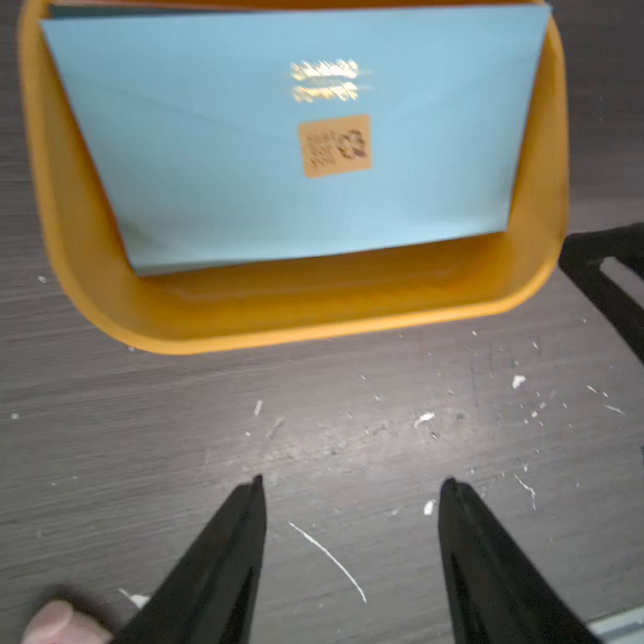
Prompt: Panning which way, left or right, would carry the light blue envelope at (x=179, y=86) out of view before it ever reaches the centre?
Response: right

Prompt: If one arm comes in from the left edge of the photo and another from the right, which arm is farther from the light blue envelope, right or left?
Response: right

